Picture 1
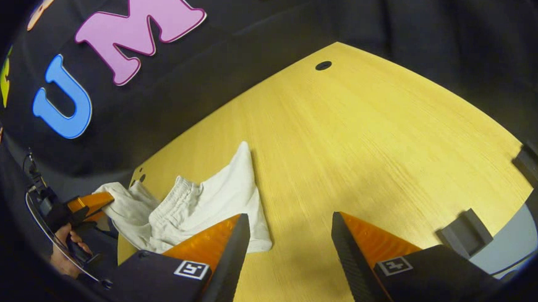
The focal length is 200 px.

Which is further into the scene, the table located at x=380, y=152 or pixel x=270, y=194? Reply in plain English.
Looks like pixel x=270, y=194.

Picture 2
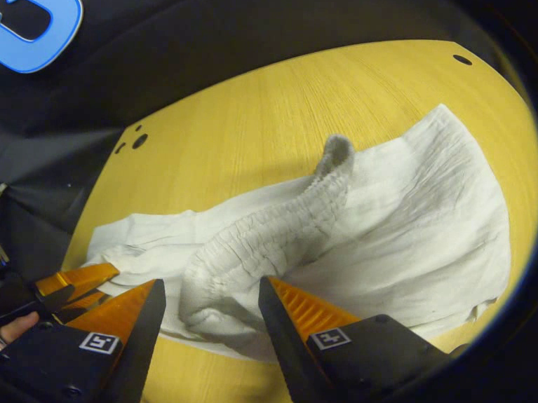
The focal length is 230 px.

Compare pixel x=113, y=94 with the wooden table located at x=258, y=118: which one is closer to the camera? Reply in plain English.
The wooden table located at x=258, y=118 is in front.

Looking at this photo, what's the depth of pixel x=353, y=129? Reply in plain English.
Roughly 0.318 m.

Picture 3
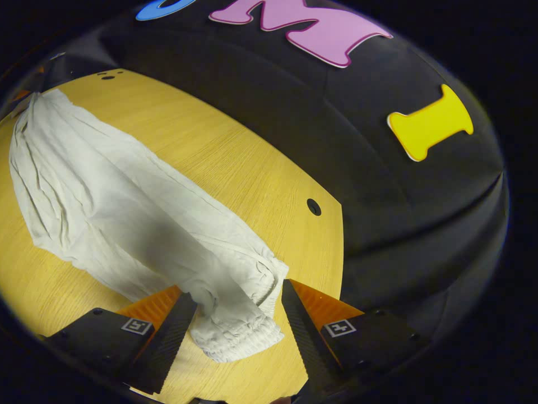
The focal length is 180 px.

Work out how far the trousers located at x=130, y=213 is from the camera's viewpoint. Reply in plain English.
Roughly 0.176 m.

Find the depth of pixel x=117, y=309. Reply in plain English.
0.107 m, roughly.

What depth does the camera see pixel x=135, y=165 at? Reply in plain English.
Approximately 0.224 m.

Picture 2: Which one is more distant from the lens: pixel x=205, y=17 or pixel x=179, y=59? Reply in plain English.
Probably pixel x=179, y=59.

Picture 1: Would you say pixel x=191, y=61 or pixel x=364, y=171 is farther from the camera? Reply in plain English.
Probably pixel x=191, y=61.

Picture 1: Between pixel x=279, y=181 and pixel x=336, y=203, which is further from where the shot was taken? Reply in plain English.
Farther: pixel x=279, y=181

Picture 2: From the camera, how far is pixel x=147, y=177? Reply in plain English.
It's roughly 0.432 m from the lens.

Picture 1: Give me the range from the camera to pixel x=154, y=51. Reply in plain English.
Somewhere near 0.466 m.

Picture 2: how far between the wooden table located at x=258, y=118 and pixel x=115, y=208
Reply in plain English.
0.381 m

